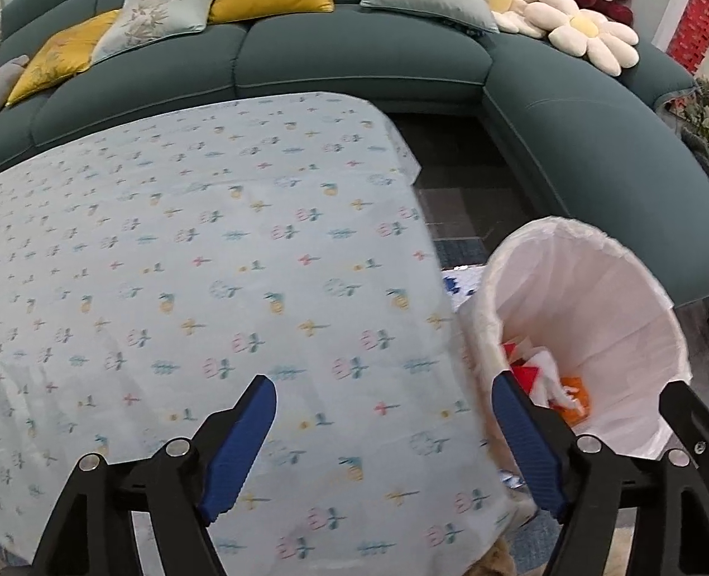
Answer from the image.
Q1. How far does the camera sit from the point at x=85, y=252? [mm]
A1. Roughly 283 millimeters.

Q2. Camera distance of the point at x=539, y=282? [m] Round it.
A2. Roughly 0.36 meters from the viewpoint.

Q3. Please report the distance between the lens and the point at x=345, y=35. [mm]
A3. It's roughly 722 millimeters from the lens.

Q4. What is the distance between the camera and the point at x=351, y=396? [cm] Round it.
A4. About 23 centimeters from the camera.

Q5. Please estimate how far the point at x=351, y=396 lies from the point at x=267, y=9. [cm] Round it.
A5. It's about 110 centimeters.

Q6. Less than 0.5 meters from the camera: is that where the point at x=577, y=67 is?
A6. no

